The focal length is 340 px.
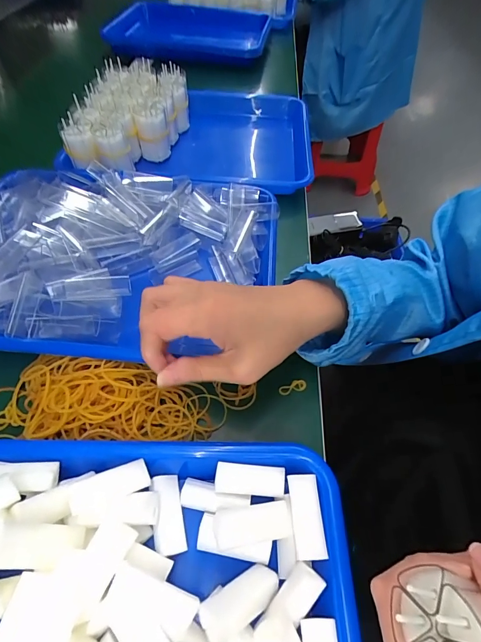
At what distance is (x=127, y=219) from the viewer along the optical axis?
36.2cm

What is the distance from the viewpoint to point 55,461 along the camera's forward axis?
223 millimetres

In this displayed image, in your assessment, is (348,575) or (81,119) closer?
(348,575)

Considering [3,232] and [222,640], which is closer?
[222,640]

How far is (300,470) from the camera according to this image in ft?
0.745

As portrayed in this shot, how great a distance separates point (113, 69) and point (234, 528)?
594mm

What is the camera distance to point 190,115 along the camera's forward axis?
0.527 meters

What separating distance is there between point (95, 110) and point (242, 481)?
0.464m

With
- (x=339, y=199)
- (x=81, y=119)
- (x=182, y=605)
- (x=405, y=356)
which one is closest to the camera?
(x=182, y=605)

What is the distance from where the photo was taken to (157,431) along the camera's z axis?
0.857 feet

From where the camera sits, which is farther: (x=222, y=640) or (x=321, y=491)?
(x=321, y=491)

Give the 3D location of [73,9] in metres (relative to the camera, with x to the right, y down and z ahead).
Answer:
(-0.457, -0.853, 0.939)

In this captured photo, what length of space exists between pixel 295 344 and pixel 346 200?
64.52 inches

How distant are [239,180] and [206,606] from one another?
1.312 feet

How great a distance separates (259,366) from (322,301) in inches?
2.83

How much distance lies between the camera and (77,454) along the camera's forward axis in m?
0.227

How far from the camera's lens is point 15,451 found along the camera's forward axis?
0.744 ft

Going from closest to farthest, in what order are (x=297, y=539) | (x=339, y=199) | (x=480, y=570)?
(x=480, y=570), (x=297, y=539), (x=339, y=199)

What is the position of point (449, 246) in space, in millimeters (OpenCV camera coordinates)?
(208, -74, 340)

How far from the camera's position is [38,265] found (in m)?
0.313

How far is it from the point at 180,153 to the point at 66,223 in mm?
230

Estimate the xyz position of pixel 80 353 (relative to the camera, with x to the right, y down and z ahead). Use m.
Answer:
(-0.129, 0.026, 0.275)

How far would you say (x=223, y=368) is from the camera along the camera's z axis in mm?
231
